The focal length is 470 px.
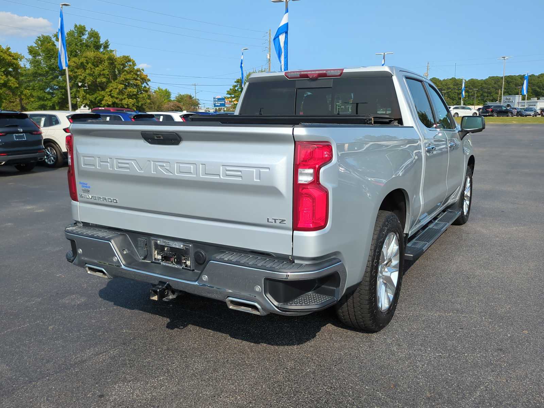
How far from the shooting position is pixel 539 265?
5238 millimetres

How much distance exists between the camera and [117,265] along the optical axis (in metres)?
3.35

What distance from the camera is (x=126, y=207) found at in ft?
11.1

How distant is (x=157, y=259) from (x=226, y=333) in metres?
0.83

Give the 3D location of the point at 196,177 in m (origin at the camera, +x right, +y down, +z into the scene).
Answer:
(-0.47, -0.17, 2.95)

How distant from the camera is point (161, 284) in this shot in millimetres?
3182

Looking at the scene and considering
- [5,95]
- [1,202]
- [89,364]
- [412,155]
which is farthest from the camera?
[5,95]

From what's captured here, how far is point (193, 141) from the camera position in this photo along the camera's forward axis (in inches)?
116

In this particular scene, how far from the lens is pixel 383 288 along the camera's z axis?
368 centimetres

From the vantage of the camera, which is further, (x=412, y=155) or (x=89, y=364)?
(x=412, y=155)

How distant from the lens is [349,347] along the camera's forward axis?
341 centimetres

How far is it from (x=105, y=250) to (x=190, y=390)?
1161mm

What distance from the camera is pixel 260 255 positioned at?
2842 mm

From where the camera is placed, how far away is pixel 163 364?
320 cm

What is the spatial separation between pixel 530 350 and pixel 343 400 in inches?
59.4

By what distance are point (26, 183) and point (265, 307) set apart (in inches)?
443

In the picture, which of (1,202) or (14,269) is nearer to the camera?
(14,269)

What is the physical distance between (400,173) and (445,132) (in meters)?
1.96

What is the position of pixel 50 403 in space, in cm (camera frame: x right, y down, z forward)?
(-130, 117, 278)

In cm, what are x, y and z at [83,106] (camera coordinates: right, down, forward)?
(-2237, -1158, 5644)

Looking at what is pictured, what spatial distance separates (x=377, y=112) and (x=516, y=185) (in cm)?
802

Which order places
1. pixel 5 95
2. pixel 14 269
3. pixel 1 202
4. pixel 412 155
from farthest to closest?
pixel 5 95 → pixel 1 202 → pixel 14 269 → pixel 412 155

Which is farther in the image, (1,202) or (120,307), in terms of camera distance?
(1,202)
